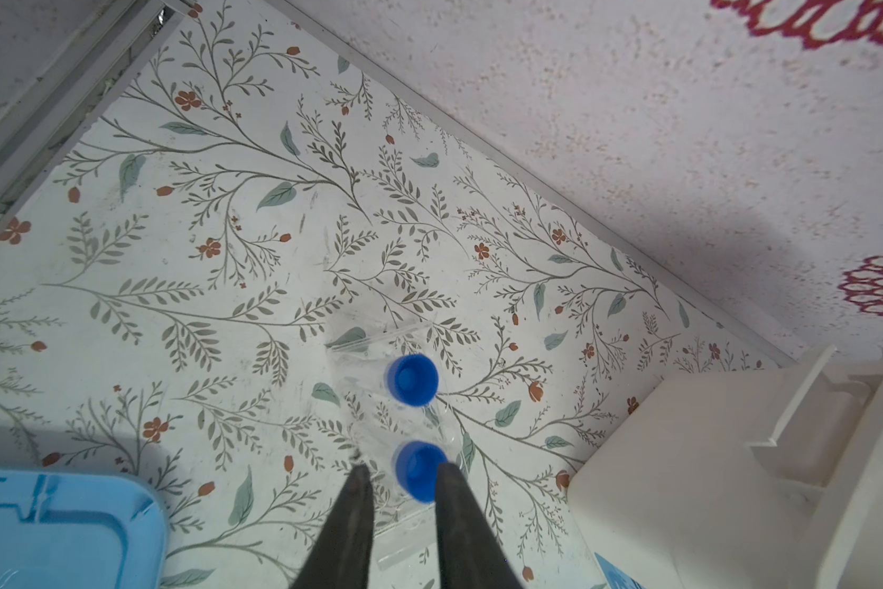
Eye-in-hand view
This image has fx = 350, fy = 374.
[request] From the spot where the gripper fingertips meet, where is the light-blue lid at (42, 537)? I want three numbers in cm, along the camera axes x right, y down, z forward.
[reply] (-19.9, 8.0, 9.9)
